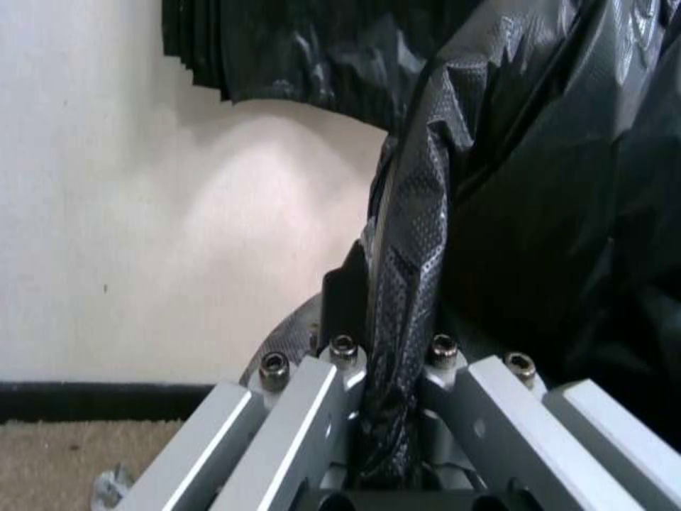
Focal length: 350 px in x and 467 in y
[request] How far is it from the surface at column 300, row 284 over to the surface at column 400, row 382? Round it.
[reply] 37 cm
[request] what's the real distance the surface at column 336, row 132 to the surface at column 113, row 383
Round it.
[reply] 38 cm
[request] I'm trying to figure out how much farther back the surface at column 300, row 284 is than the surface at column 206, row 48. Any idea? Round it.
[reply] 19 cm
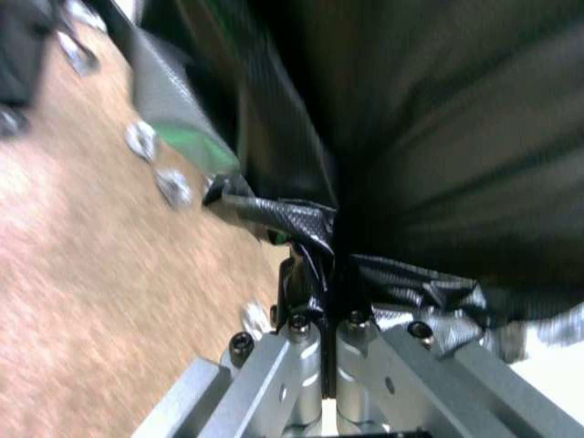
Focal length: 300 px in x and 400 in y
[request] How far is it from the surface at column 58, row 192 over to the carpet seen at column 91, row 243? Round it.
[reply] 7 cm
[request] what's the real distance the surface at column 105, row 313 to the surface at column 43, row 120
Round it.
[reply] 24 cm
